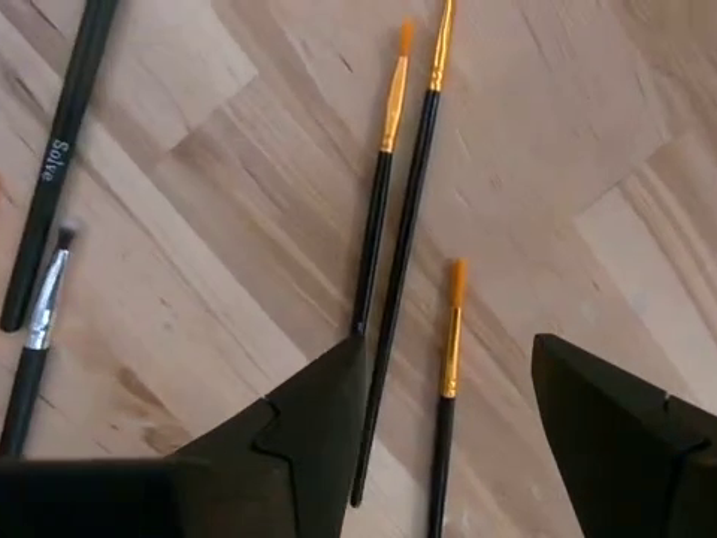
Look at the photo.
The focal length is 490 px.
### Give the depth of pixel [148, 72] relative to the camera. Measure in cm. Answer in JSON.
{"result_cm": 14.3}

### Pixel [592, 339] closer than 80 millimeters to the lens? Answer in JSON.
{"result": false}

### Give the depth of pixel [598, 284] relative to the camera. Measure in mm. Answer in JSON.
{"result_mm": 146}

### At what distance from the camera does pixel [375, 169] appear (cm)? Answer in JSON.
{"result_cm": 14.1}

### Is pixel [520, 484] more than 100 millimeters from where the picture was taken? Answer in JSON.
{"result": true}

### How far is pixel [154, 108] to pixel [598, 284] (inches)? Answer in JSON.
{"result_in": 5.7}

